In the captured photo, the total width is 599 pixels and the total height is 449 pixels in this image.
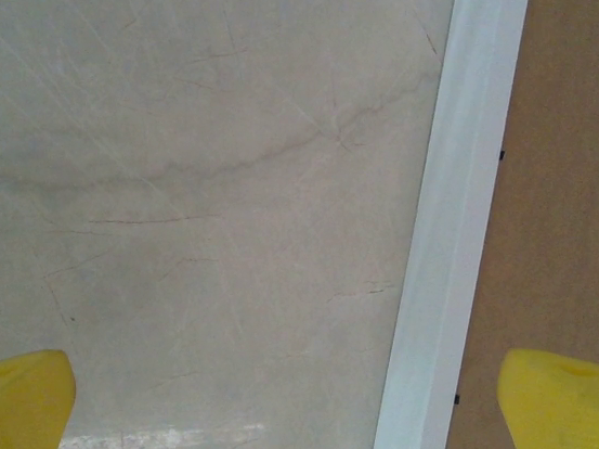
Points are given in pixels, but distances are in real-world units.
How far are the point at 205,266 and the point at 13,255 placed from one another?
0.058 meters

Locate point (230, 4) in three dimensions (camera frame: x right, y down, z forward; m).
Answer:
(-0.024, -0.074, 0.140)

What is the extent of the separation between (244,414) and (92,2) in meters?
0.152

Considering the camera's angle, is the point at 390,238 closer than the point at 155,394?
No

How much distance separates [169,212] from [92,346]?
48 millimetres

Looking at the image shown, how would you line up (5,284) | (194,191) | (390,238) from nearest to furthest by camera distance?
(5,284), (194,191), (390,238)

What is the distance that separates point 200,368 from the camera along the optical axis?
0.501 feet

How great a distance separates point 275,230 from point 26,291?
8.4 centimetres

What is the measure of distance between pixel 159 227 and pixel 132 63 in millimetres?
52

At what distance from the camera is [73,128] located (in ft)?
0.395

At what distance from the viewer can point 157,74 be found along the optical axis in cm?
13.1

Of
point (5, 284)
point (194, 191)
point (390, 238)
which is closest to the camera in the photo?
point (5, 284)

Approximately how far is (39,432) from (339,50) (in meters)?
0.155

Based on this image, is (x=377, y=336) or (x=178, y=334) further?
(x=377, y=336)

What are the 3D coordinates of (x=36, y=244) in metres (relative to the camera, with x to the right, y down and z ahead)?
(-0.076, 0.006, 0.119)

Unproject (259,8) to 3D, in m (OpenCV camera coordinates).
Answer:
(-0.014, -0.076, 0.147)

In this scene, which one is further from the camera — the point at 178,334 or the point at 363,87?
the point at 363,87

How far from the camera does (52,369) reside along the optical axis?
85mm

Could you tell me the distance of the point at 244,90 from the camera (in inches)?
5.83

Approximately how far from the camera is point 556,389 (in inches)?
3.07

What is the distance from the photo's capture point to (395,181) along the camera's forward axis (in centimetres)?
19.3

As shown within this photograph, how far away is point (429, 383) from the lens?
20.4cm

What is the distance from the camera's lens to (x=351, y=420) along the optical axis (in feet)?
0.647
